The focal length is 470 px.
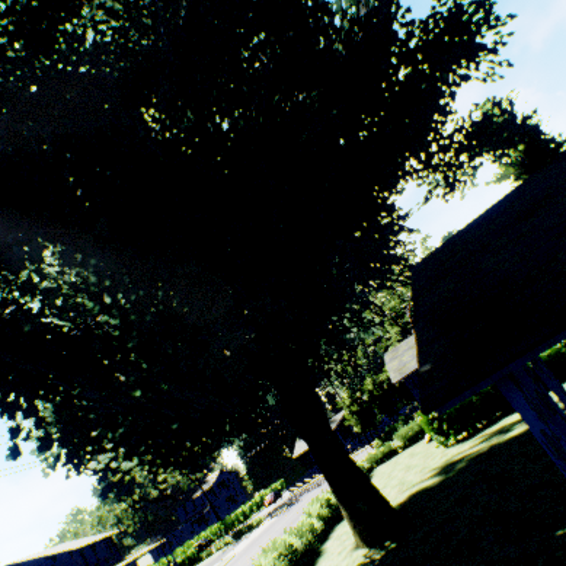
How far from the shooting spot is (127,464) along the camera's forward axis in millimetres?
12467

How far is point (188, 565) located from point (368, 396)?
30.8 m

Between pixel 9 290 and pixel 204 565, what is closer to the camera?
pixel 9 290

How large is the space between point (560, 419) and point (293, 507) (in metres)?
45.7

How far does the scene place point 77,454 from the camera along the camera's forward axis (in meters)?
10.8

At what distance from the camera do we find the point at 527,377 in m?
6.51

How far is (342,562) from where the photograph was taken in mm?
15723

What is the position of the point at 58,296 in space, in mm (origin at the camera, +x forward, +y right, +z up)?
(9722, -4620, -329)

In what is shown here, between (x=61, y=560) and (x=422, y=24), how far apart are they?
49391mm

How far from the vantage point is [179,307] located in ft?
34.7

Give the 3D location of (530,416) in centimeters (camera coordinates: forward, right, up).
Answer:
(429, 236, -129)

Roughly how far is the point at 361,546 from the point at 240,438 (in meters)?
9.82

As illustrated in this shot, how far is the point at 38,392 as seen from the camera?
32.5 feet

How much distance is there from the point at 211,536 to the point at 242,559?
43.1 meters

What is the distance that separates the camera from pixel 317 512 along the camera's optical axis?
24113 millimetres

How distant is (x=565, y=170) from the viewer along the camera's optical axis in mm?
7575

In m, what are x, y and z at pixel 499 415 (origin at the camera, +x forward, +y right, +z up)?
(24.14, 11.62, -7.19)

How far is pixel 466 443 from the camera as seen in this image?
74.0ft

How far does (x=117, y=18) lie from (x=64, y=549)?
4532 centimetres
